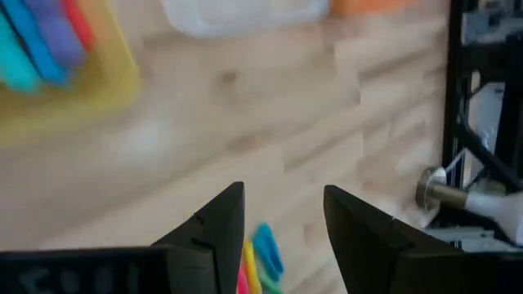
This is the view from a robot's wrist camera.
- the yellow bin @ (38, 115) relative to gripper (m; count right and down and forward as positive): -0.164, -0.016, 0.078
- the purple marker relative to gripper (m; positive means right and down and forward): -0.126, -0.068, 0.064
